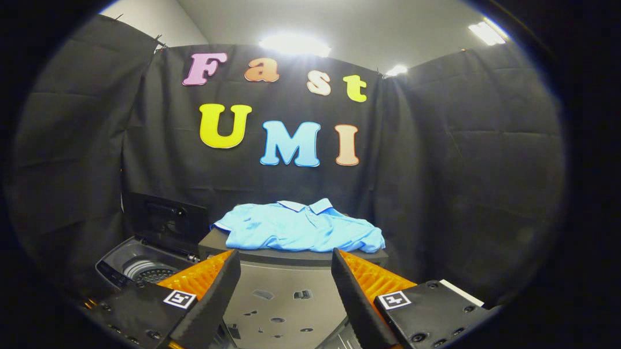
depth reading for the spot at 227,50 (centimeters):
88.1
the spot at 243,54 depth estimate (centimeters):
93.5
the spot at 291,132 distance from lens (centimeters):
108.4
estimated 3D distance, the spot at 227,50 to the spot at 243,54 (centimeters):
12.9
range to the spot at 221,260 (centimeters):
11.6
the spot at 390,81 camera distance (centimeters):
110.7
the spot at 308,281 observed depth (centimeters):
30.8
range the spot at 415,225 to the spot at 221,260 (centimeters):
104.2
